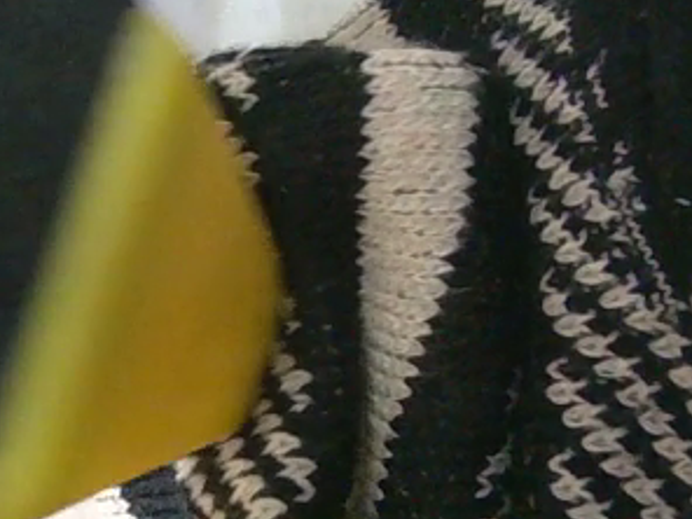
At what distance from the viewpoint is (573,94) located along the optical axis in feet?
0.28

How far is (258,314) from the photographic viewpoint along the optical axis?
8.0 cm

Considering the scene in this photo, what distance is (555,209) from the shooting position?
0.09m

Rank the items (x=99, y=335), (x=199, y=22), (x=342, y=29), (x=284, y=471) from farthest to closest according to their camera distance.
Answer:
(x=199, y=22) > (x=342, y=29) > (x=284, y=471) > (x=99, y=335)

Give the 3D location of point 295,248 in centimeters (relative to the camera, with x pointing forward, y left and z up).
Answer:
(8.7, 0.5, 0.1)

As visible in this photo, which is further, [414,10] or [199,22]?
[199,22]

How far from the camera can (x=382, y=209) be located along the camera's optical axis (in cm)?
8.6

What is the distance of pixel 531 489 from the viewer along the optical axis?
85 millimetres

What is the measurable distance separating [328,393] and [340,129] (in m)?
0.03

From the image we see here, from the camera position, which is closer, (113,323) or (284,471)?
(113,323)

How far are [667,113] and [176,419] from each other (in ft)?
0.15

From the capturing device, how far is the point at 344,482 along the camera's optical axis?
87 millimetres

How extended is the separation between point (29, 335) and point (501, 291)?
45mm

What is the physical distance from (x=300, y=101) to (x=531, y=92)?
0.02m

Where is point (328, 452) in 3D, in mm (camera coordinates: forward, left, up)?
(84, 2, -18)

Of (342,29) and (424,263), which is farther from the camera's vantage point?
(342,29)

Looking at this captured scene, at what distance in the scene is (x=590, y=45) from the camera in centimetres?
8.4

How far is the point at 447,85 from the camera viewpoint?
0.280 ft

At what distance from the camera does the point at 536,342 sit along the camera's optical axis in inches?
3.36

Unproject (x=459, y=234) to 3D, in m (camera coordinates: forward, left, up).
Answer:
(0.083, -0.010, 0.002)

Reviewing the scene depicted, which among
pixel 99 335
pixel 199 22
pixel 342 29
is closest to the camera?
pixel 99 335

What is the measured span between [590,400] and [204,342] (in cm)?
3.4

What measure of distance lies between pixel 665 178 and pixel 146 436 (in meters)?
0.05
